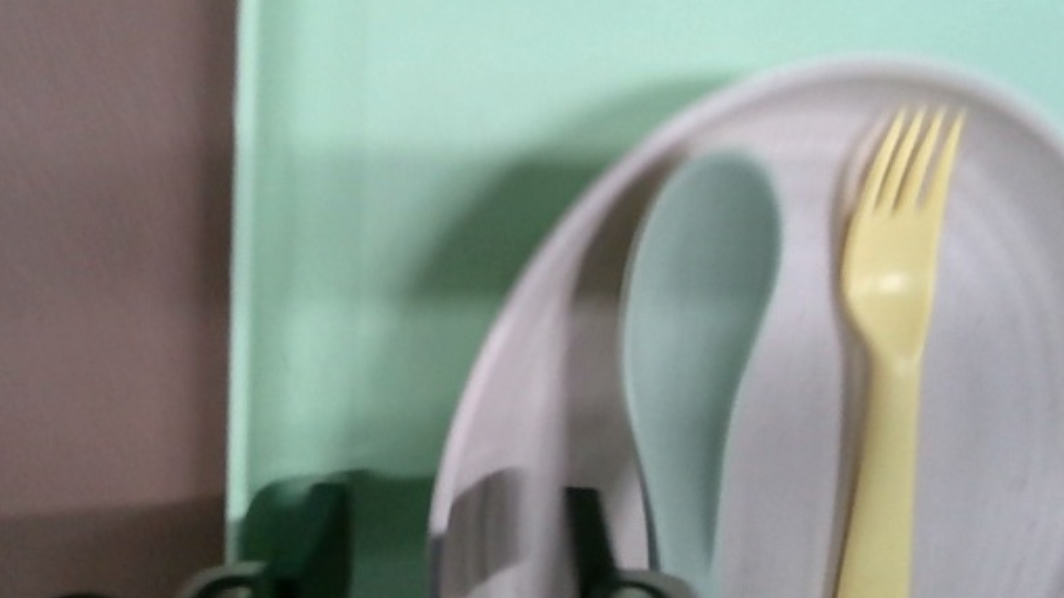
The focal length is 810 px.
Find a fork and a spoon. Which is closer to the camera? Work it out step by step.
Fork: at (889, 256), depth ≈ 19.1 cm
Spoon: at (703, 258), depth ≈ 16.5 cm
Depths: 16.5 < 19.1
Closer to the camera: spoon
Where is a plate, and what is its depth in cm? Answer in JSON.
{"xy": [1044, 366], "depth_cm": 21.2}
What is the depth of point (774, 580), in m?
0.187
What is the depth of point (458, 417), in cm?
14.4
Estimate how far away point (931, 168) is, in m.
0.193
